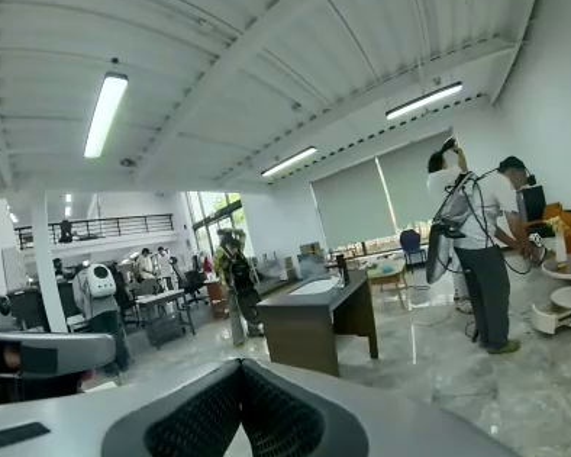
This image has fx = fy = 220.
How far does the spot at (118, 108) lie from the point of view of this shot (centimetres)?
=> ~175.7 cm.
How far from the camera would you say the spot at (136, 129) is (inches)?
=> ~87.1 in.
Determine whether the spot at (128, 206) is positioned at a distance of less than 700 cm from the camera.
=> Yep.
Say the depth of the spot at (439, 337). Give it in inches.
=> ~63.9 in.
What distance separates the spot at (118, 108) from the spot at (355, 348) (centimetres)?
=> ~337.0 cm.
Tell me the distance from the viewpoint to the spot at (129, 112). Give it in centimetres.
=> ~189.8 cm.
